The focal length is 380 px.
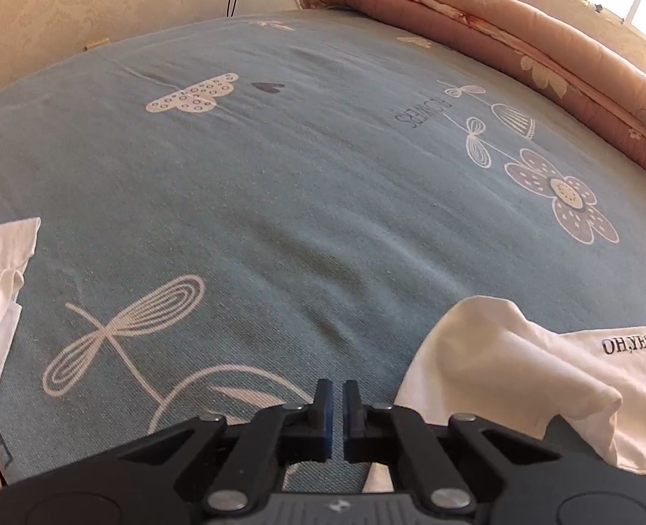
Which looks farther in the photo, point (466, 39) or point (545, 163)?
point (466, 39)

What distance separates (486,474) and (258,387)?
0.490ft

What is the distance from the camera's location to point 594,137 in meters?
0.644

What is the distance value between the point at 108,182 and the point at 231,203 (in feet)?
0.379

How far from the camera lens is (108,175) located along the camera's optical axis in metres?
0.287

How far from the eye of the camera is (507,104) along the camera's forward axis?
0.574 meters

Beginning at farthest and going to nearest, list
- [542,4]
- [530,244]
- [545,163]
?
[542,4] > [545,163] > [530,244]

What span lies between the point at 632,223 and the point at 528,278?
314mm

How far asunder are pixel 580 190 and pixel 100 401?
56.8 centimetres

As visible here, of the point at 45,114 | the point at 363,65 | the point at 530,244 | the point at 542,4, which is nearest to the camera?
the point at 530,244

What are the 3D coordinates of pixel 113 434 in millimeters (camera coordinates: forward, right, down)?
(163, -113, 87)

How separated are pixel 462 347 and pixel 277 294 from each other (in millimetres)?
116

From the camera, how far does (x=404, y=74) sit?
0.556m

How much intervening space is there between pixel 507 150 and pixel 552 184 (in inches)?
2.97

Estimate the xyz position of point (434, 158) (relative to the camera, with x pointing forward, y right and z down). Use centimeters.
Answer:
(37.9, 11.6, -11.2)

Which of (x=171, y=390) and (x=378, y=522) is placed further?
(x=171, y=390)

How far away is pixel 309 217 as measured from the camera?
283mm

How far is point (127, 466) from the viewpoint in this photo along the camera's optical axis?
0.202ft

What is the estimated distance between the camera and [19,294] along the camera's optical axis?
0.663ft

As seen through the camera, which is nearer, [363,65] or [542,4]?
[363,65]

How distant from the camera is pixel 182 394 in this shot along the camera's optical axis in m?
0.185

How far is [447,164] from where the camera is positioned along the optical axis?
14.67 inches

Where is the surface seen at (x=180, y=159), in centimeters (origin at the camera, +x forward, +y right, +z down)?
(31.1, -12.6, -9.3)
